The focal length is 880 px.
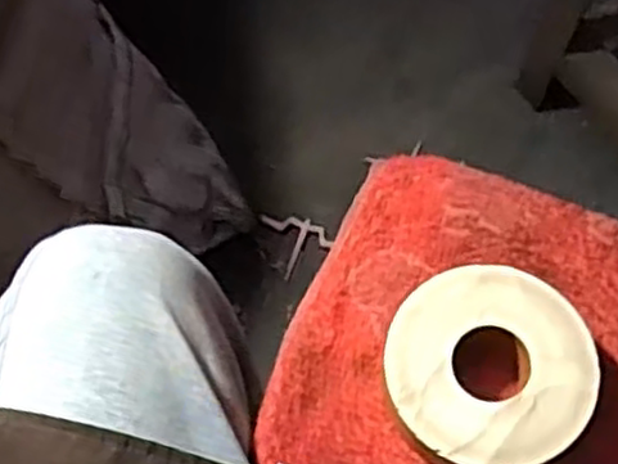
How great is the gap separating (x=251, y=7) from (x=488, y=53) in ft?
0.875

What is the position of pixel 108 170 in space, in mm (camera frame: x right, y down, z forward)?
(-193, -59, 844)

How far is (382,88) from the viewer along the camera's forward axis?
98.1 cm

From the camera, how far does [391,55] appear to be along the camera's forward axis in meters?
0.981

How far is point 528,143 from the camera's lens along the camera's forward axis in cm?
97.5

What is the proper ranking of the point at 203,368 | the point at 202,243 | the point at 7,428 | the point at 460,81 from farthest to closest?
the point at 460,81
the point at 202,243
the point at 203,368
the point at 7,428

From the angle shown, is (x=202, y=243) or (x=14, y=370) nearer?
(x=14, y=370)

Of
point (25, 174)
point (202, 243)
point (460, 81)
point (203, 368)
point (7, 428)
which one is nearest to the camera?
point (7, 428)

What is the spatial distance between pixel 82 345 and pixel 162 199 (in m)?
0.487

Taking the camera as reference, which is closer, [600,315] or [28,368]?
[28,368]

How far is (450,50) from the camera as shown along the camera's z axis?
0.986m

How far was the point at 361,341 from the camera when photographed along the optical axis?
45.8 centimetres

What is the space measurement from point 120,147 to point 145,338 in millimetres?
473

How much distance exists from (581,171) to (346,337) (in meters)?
0.580

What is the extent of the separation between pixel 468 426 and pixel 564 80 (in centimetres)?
57.4

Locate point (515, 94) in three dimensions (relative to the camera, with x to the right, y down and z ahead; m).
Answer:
(0.226, -0.150, 0.981)

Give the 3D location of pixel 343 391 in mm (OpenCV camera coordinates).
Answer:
(18, 81, 448)

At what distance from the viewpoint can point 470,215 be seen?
0.486 meters

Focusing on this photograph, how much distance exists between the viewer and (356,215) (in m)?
0.487

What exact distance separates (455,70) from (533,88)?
87mm

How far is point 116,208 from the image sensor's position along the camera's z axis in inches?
33.33

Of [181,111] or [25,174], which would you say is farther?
[181,111]

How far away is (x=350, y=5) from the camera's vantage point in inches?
38.30
